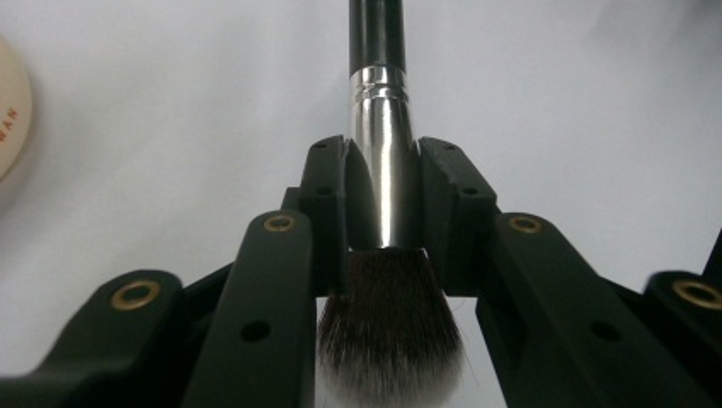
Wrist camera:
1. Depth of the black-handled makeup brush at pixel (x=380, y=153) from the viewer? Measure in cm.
9.5
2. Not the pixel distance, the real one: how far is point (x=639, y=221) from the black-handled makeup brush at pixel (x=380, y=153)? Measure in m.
0.175
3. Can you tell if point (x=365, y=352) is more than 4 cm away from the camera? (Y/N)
Y
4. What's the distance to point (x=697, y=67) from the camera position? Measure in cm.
22.8
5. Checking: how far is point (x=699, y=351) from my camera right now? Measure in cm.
5.3
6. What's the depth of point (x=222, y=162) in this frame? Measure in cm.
16.7
